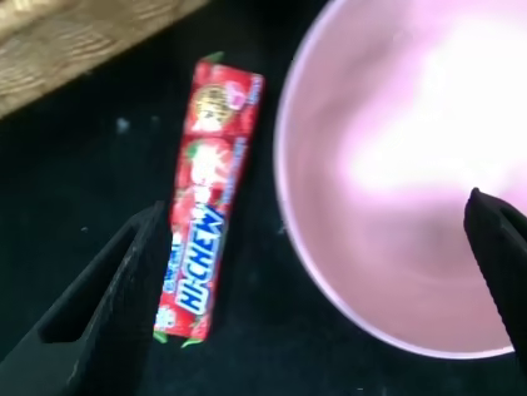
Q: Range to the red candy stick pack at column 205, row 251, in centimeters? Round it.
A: The red candy stick pack at column 205, row 251 sits about 18 cm away.
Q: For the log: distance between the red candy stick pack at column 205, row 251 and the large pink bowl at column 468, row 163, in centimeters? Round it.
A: approx 13 cm
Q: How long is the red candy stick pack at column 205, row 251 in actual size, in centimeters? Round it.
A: Probably 12 cm.
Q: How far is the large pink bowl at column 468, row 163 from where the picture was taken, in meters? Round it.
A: Close to 0.20 m.
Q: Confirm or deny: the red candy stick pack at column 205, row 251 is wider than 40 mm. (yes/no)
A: No.
